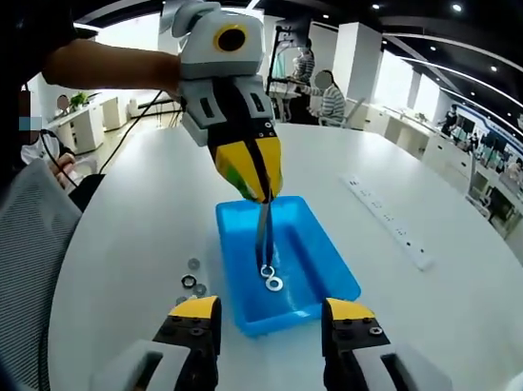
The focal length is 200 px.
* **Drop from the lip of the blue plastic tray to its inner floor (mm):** 51 mm
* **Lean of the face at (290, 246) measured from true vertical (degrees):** 85 degrees
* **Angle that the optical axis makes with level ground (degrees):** 35 degrees
